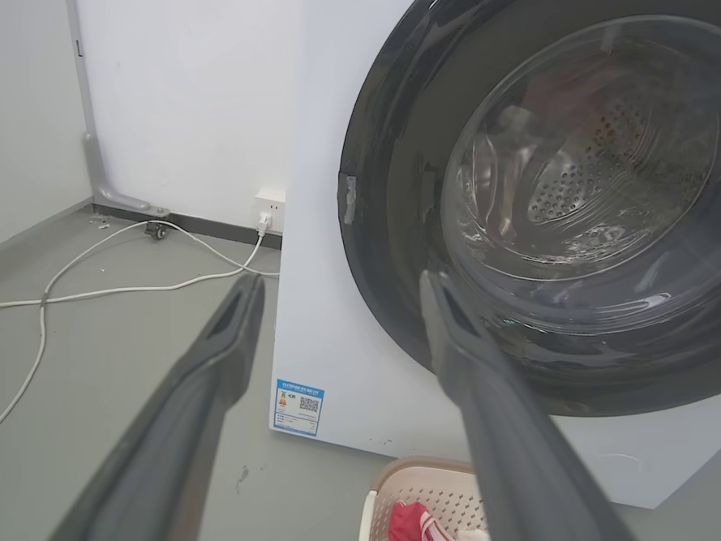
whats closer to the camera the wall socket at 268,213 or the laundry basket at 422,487 The laundry basket
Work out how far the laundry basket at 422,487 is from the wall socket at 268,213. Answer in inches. Approx. 32.5 inches
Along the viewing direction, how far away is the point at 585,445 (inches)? Approx. 21.7 inches
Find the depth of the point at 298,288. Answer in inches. Approx. 18.6 inches
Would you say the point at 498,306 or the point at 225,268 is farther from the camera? The point at 225,268
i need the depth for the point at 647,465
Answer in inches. Approx. 22.1 inches
